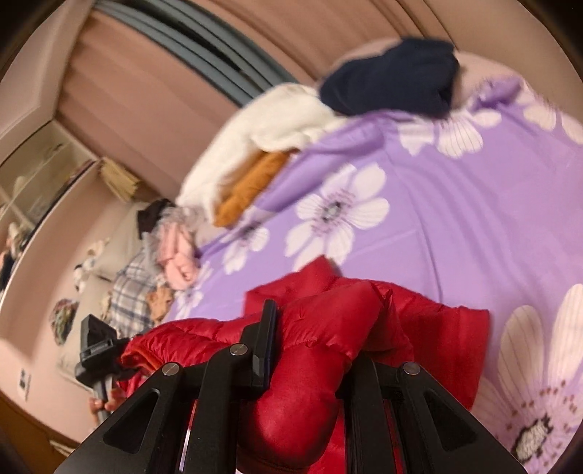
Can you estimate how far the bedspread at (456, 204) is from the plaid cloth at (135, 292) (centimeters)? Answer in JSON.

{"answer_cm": 121.2}

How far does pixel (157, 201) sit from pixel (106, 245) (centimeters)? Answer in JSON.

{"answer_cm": 46.2}

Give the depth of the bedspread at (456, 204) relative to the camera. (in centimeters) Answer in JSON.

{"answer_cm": 21.4}

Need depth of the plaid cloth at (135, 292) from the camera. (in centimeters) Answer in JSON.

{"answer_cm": 90.7}

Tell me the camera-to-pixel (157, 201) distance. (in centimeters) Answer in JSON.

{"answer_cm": 129.1}

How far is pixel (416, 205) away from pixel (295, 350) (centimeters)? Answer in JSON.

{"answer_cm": 26.7}

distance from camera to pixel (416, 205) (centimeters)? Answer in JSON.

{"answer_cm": 26.4}

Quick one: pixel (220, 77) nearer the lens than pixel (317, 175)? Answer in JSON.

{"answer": false}

